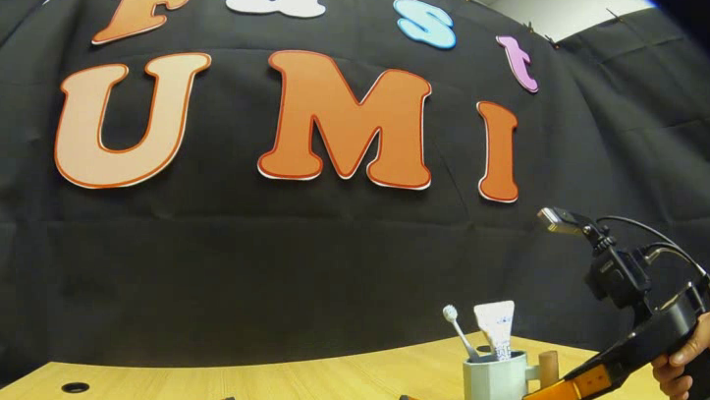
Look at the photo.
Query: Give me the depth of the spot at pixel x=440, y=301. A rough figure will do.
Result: 75 cm
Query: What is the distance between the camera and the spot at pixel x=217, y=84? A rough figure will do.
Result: 57 cm
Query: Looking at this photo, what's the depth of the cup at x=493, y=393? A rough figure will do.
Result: 29 cm
